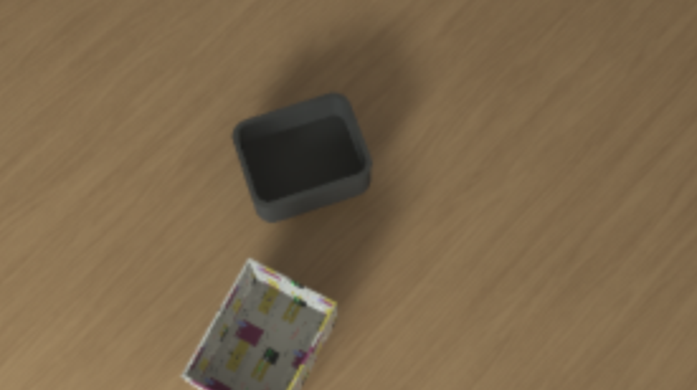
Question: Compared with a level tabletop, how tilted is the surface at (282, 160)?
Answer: 0 deg

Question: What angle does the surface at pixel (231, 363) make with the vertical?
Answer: 90 deg

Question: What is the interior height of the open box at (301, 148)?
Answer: 4.2 cm

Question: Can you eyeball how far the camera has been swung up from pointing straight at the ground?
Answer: 19 deg

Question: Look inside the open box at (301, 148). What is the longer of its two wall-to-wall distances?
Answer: 11.1 cm

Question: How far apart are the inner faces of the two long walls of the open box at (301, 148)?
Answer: 8.5 cm

